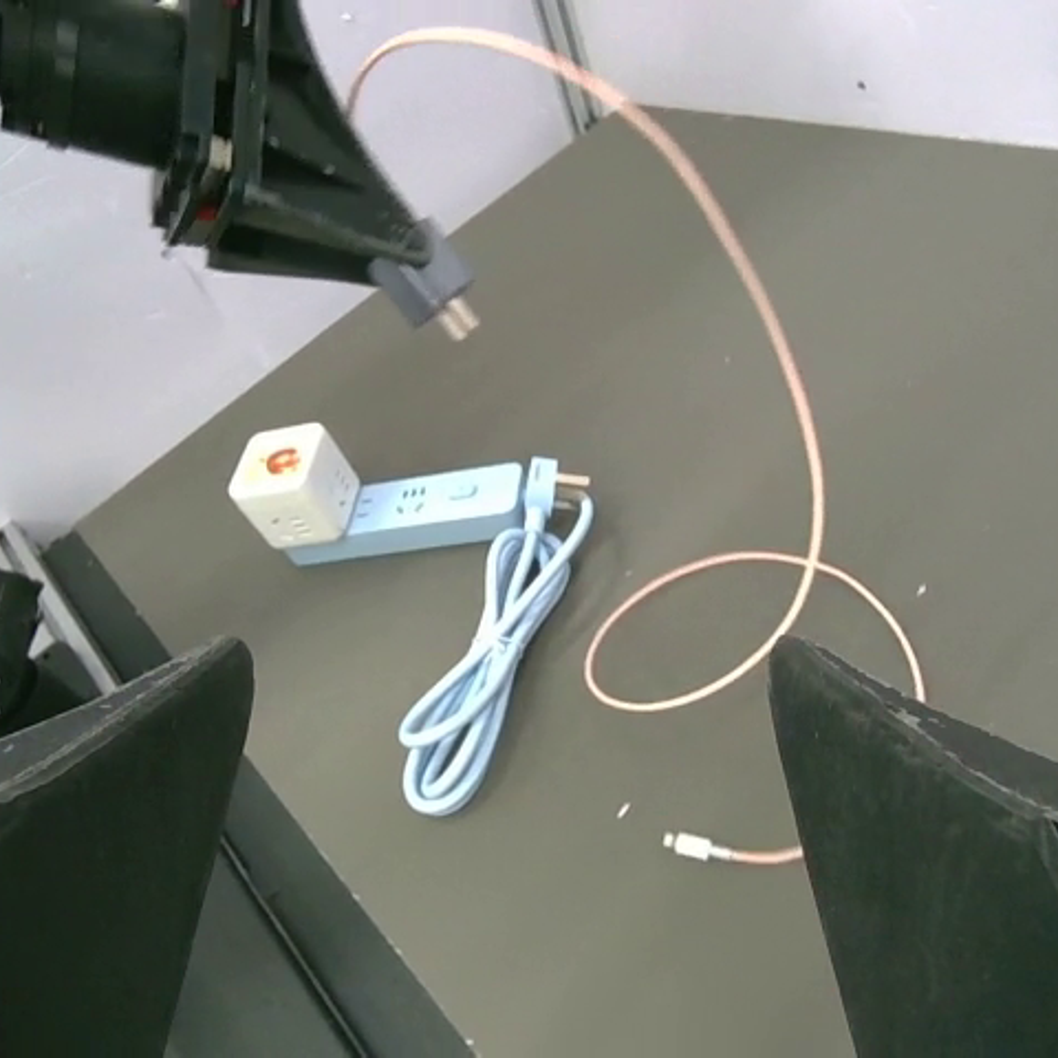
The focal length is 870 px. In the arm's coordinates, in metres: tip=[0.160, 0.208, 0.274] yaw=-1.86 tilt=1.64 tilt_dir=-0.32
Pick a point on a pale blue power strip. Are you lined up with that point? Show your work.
Pale blue power strip: pixel (450, 508)
Going straight down, the gripper lands at: (729, 1046)
Offset right in the picture ~ -0.120 m
Offset up in the picture ~ 0.305 m
Picture right, in the arm's axes = (cos(yaw), sin(yaw)) = (cos(-1.86), sin(-1.86)) = (-0.285, -0.958)
Picture up, in the arm's axes = (-sin(yaw), cos(yaw)) = (0.958, -0.285)
Move = offset right * picture right + offset up * picture up = -0.120 * (-0.285, -0.958) + 0.305 * (0.958, -0.285) = (0.326, 0.028) m
Target = tip + move = (0.160, 0.208) + (0.326, 0.028) = (0.486, 0.236) m
Length of the move = sqrt(0.326**2 + 0.028**2) = 0.327 m
Lined up (within 0.02 m)? 0.327 >= 0.02, so no
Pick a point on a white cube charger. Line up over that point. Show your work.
White cube charger: pixel (294, 486)
Going straight down, the gripper lands at: (729, 1046)
Offset right in the picture ~ -0.199 m
Offset up in the picture ~ 0.296 m
Picture right, in the arm's axes = (cos(yaw), sin(yaw)) = (cos(-1.86), sin(-1.86)) = (-0.285, -0.958)
Picture up, in the arm's axes = (-sin(yaw), cos(yaw)) = (0.958, -0.285)
Move = offset right * picture right + offset up * picture up = -0.199 * (-0.285, -0.958) + 0.296 * (0.958, -0.285) = (0.340, 0.106) m
Target = tip + move = (0.160, 0.208) + (0.340, 0.106) = (0.500, 0.314) m
Length of the move = sqrt(0.340**2 + 0.106**2) = 0.356 m
Already lined up (within 0.02 m)? 0.356 >= 0.02, so no
